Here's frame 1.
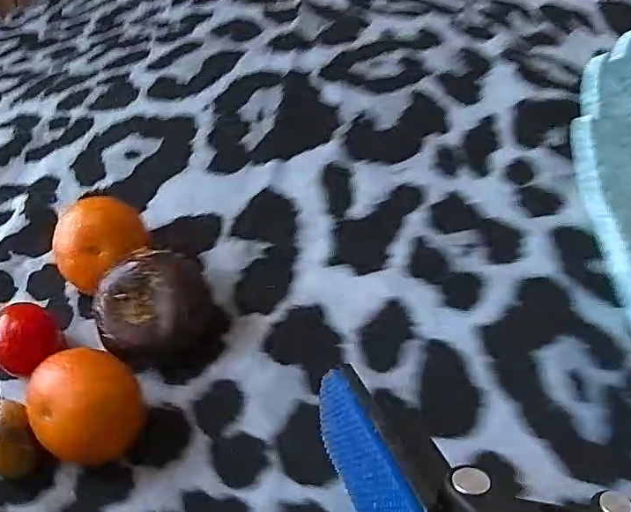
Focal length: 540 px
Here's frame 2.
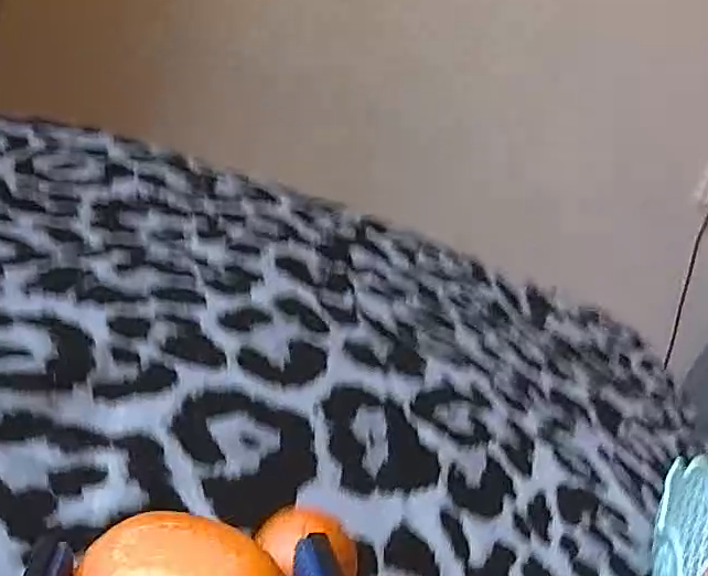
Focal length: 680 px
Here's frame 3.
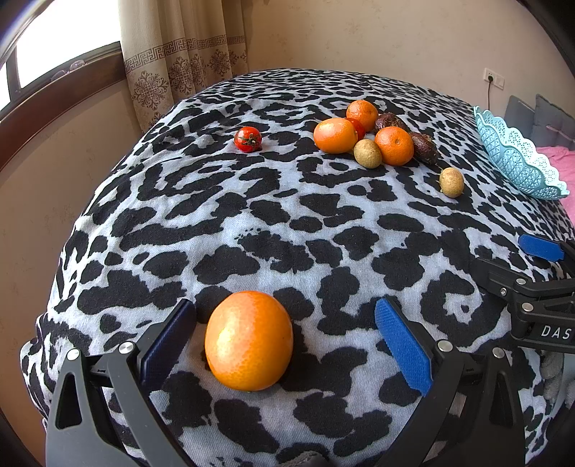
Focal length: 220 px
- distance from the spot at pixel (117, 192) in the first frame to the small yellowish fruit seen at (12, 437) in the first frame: 13.4 centimeters.
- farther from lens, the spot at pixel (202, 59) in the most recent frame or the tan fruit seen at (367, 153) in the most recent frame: The spot at pixel (202, 59) in the most recent frame.
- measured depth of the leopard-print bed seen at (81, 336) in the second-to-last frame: 29.5 centimeters.
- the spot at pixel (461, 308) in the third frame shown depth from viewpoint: 9.8 centimeters.
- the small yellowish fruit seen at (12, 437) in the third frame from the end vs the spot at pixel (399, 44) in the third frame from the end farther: The spot at pixel (399, 44) in the third frame from the end.
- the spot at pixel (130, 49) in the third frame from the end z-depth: 34.2 centimeters.
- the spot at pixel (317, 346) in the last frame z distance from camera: 9.7 centimeters.
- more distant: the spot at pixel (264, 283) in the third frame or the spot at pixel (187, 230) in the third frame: The spot at pixel (187, 230) in the third frame.
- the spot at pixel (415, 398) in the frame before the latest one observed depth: 38.1 centimeters.
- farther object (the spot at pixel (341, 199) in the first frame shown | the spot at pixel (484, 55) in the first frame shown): The spot at pixel (484, 55) in the first frame shown.
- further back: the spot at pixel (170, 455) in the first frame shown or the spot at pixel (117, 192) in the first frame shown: The spot at pixel (117, 192) in the first frame shown.
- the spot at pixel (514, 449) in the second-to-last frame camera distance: 38.9 centimeters.
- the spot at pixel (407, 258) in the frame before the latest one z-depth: 56.3 centimeters.
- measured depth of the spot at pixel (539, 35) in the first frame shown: 28.4 centimeters.
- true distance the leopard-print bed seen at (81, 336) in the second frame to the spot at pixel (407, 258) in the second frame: 32.1 centimeters.
